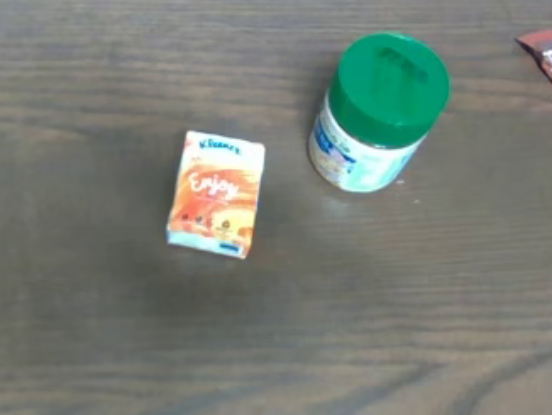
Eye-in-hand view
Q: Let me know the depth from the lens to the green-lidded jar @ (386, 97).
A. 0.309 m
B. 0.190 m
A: A. 0.309 m
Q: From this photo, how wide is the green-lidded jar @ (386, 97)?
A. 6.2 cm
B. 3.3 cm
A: A. 6.2 cm
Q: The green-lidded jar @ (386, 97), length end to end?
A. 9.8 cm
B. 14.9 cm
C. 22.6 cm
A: A. 9.8 cm
